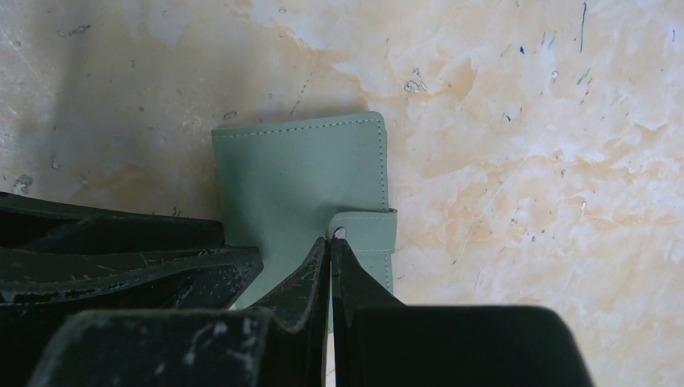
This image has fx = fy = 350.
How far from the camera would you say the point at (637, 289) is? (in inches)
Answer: Around 9.8 inches.
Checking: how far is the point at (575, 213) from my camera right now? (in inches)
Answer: Around 8.5 inches.
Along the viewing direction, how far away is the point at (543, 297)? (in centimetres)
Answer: Around 22.7 centimetres.
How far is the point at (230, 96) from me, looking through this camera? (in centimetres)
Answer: Around 15.0 centimetres.
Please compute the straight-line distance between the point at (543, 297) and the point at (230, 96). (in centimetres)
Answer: Around 22.5 centimetres.
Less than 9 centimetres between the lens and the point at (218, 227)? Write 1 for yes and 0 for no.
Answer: 0
